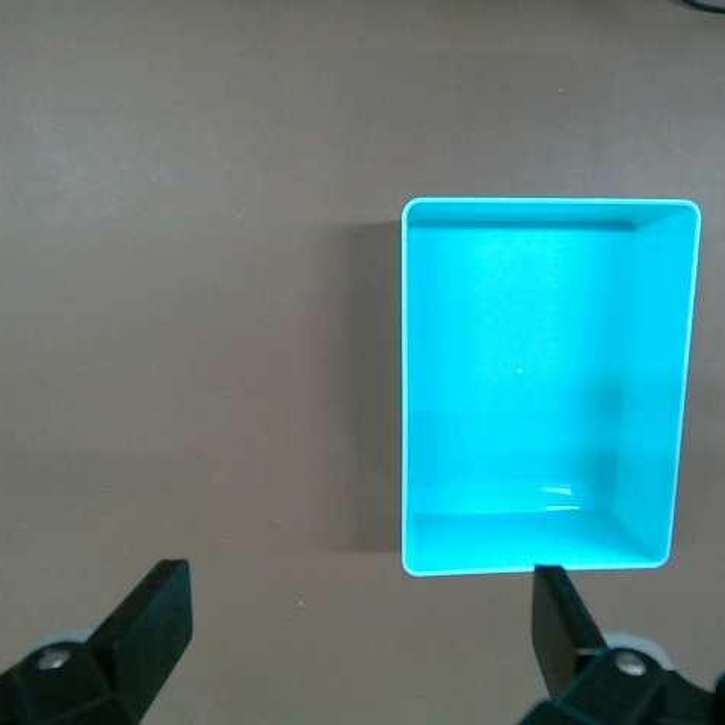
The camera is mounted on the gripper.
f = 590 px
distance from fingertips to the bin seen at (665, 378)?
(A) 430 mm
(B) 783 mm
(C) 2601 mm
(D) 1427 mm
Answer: (A) 430 mm
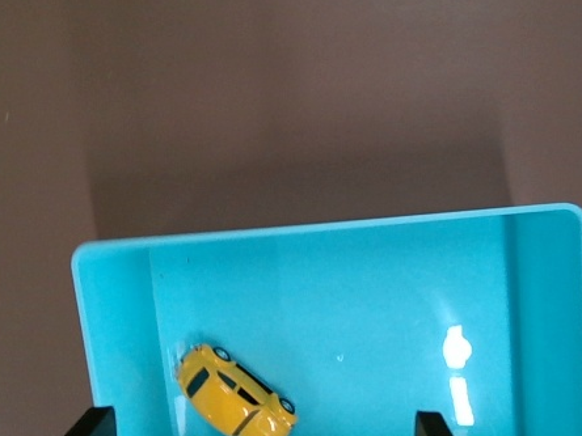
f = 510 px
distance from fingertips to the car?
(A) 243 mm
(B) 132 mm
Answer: (A) 243 mm
